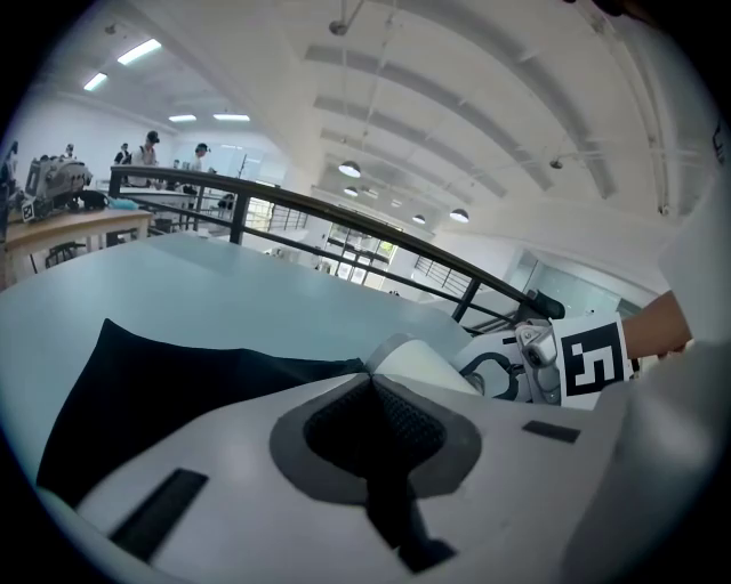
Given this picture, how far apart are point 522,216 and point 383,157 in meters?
4.440

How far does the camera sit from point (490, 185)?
3925 mm

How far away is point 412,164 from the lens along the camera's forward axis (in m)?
4.595

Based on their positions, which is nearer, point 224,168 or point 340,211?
point 340,211

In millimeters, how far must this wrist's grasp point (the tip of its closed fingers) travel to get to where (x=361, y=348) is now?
236

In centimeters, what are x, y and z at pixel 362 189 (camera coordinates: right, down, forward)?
(-19.5, -386.1, 614.0)

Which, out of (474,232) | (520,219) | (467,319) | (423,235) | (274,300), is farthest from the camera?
(423,235)

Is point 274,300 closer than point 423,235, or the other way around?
point 274,300

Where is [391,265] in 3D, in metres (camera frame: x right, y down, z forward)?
(1.039, -1.066, 7.523)

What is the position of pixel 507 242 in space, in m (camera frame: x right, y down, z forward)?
(4.000, -1.344, 4.049)

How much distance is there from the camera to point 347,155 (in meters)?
5.084

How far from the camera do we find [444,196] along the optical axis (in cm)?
552.7

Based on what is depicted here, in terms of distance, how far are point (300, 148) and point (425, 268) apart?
21.127ft

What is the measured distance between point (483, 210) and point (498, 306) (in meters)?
4.065

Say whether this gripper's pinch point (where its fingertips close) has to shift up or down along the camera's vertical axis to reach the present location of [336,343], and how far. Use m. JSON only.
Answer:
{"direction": "down", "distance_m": 0.052}

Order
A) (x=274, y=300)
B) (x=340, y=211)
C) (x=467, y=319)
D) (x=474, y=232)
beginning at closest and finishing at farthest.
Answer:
(x=274, y=300) → (x=340, y=211) → (x=467, y=319) → (x=474, y=232)

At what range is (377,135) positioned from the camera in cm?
373.6

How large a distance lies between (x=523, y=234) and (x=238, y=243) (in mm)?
5827

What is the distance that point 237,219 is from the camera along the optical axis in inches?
28.98

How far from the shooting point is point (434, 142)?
11.063ft

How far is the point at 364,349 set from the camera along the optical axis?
336 mm

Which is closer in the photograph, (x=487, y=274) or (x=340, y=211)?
(x=340, y=211)

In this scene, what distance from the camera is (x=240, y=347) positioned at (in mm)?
215

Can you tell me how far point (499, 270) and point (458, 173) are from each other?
304.2cm

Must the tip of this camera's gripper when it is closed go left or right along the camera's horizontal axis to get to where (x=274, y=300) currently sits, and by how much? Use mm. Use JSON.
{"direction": "left", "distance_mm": 222}

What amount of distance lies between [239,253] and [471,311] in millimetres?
3791

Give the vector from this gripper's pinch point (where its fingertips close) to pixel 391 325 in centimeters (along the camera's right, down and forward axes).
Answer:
(5.9, 5.0, 37.0)
